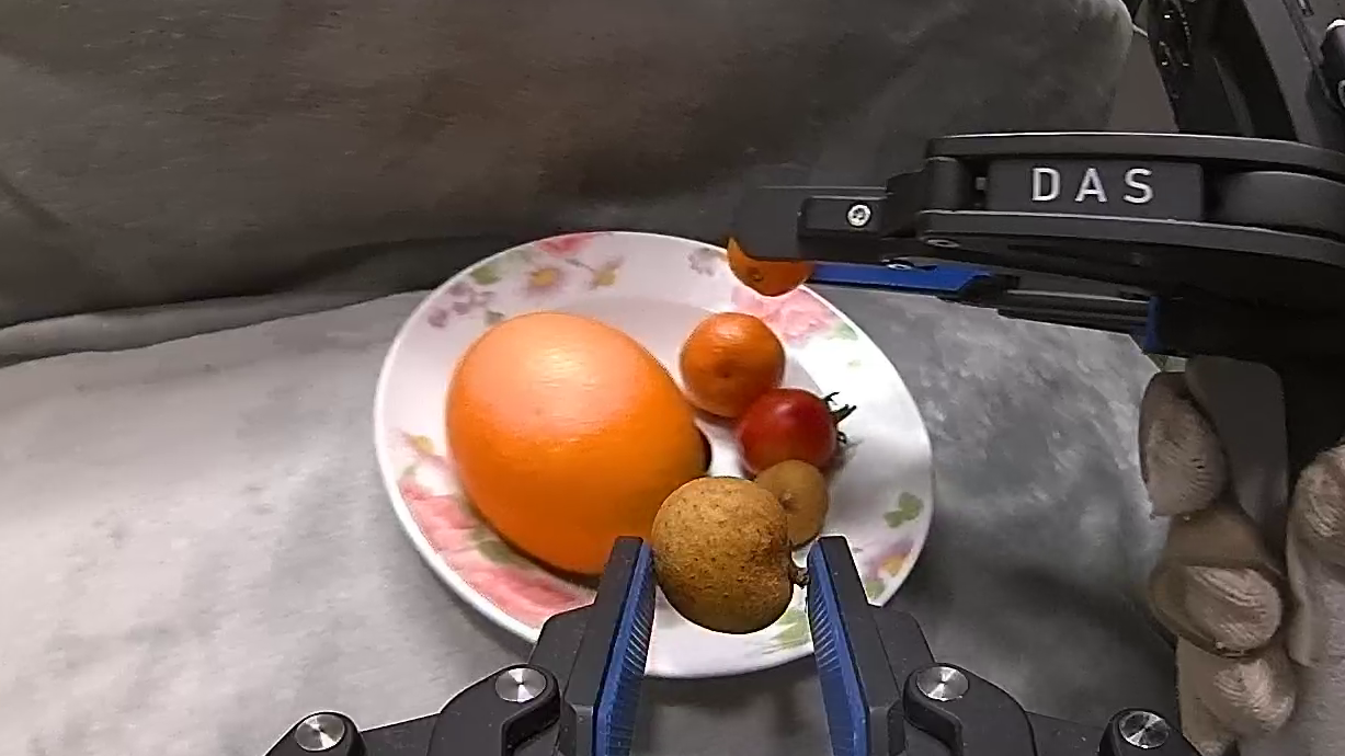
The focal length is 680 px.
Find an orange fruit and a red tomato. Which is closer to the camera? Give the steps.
Orange fruit: at (570, 433), depth ~ 15.3 cm
Red tomato: at (789, 423), depth ~ 21.5 cm
Compare the depths: 15.3 < 21.5
Closer to the camera: orange fruit
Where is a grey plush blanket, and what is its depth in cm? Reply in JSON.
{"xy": [296, 47], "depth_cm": 16.0}
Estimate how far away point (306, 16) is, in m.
0.156
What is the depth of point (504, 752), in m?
0.065
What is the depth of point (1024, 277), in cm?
17.2
